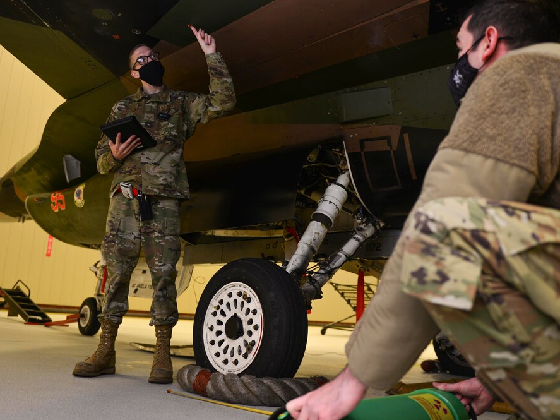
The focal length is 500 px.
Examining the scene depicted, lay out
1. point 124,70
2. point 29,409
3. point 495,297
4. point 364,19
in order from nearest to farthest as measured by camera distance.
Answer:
1. point 495,297
2. point 29,409
3. point 364,19
4. point 124,70

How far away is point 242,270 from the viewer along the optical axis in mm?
2518

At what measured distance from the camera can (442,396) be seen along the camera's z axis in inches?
54.8

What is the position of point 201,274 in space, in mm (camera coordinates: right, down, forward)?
(-1856, 1520, 11805)

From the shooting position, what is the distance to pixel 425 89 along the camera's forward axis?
2.47 m

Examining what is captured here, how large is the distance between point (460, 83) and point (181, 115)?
2.03m

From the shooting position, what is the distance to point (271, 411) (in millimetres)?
2111

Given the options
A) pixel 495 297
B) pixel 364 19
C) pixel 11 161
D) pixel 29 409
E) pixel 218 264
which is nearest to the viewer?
pixel 495 297

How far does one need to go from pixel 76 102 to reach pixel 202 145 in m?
1.36

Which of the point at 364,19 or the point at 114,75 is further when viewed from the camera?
the point at 114,75

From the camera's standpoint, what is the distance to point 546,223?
79 centimetres

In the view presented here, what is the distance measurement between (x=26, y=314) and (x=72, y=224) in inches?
125

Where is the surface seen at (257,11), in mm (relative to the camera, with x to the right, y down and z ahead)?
(-117, -1057, 2714)

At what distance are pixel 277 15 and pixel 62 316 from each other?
29.1 ft

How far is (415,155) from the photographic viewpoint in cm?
249

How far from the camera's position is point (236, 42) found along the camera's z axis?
2.92 metres

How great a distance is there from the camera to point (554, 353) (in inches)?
31.3

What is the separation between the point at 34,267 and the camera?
10.2 meters

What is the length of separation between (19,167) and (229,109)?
132 inches

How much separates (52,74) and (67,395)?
271 cm

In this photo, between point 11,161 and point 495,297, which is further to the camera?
point 11,161

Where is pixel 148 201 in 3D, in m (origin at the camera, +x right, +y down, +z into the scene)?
(-0.75, -0.05, 2.89)
